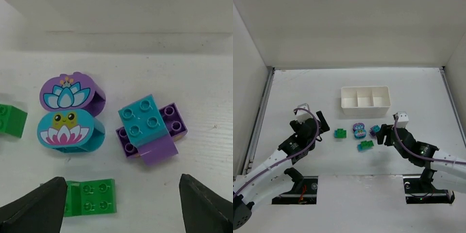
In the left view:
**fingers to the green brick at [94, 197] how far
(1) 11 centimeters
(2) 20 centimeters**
1

